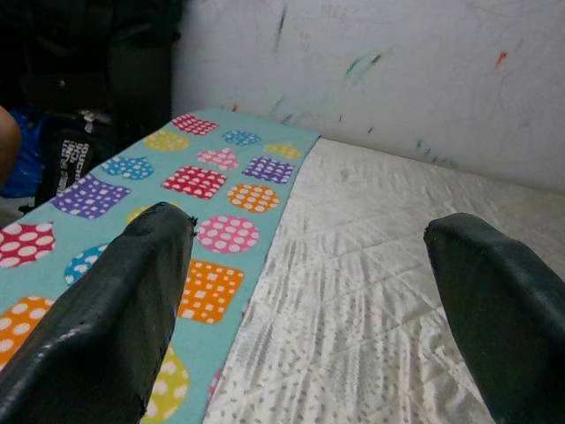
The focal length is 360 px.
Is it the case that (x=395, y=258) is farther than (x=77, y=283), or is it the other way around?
(x=395, y=258)

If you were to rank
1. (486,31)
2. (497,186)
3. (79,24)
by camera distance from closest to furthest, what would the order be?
1. (79,24)
2. (486,31)
3. (497,186)

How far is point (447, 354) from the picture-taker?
561mm

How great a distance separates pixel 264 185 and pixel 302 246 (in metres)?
0.252

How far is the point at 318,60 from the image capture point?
1.243 meters

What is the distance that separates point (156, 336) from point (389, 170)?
1.160 m

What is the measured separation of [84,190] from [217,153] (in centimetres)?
37.7

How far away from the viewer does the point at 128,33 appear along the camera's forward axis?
97.5 cm

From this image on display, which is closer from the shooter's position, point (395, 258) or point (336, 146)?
point (395, 258)

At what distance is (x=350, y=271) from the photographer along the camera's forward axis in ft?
2.283

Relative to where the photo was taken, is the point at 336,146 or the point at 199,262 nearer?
the point at 199,262

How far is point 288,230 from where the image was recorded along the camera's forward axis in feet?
2.561

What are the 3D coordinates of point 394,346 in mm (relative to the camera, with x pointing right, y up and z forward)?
(172, -212, 555)

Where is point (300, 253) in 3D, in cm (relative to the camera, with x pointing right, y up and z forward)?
(3.4, -8.8, 71.8)

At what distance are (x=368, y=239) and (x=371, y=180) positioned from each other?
325 millimetres

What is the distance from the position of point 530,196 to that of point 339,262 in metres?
0.871

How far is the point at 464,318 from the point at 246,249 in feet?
2.082

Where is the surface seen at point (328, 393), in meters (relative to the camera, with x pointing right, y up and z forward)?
(0.060, -0.242, 0.472)

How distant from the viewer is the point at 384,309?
62.1 cm

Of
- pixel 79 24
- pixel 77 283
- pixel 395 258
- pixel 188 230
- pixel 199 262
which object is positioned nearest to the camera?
pixel 77 283

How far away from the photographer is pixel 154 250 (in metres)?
0.072

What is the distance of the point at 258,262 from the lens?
26.70 inches

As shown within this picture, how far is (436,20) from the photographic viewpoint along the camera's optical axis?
111.7 centimetres
